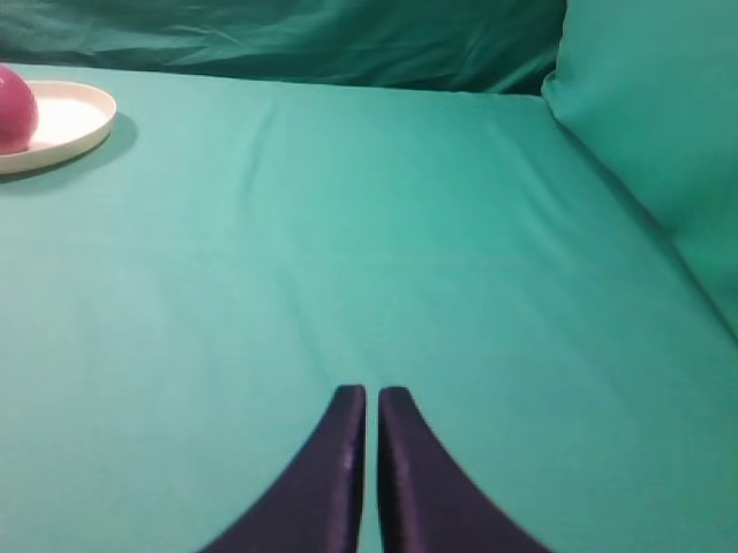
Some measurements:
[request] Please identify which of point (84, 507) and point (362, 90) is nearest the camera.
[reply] Point (84, 507)
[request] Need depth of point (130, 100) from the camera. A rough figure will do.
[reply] 0.61 m
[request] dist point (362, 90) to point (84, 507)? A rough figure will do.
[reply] 0.53 m
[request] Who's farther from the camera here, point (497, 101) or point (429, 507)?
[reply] Point (497, 101)
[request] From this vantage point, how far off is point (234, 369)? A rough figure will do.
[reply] 0.31 m
